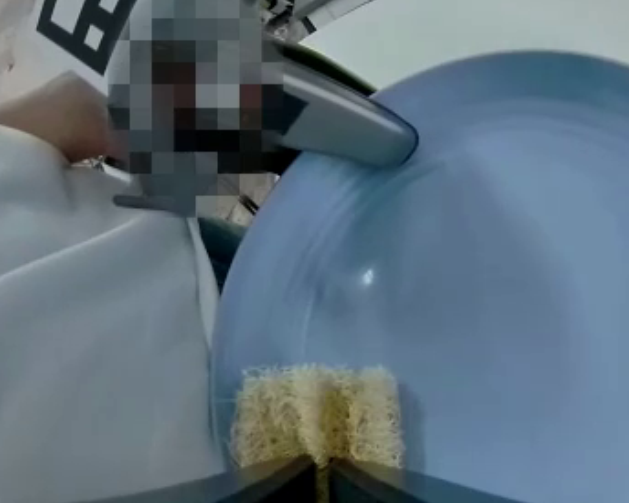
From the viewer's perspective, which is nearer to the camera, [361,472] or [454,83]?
[361,472]

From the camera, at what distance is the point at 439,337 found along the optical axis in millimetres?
109

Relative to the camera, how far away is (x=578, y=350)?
73mm

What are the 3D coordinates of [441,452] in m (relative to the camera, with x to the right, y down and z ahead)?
(0.052, 0.080, 0.086)

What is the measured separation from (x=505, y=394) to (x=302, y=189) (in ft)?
0.46

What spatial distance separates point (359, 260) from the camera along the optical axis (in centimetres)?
14.8

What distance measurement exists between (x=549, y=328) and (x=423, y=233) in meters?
0.07

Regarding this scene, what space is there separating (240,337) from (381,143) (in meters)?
0.13

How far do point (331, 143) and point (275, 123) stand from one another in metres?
0.03

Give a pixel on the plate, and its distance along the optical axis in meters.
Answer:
(565,302), 0.082 meters

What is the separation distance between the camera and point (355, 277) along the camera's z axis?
0.15 meters

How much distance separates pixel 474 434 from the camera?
82mm

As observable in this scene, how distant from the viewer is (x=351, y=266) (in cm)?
15.0

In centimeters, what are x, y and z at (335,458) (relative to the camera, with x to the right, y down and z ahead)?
(0.8, 8.4, 9.3)

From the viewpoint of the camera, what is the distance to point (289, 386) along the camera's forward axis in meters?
0.12

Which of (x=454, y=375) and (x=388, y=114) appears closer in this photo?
(x=454, y=375)

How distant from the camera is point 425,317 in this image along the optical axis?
0.12 meters

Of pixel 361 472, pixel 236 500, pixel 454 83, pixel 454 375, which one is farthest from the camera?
pixel 454 83

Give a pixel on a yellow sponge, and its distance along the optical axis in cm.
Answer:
(317, 421), 10.3 cm
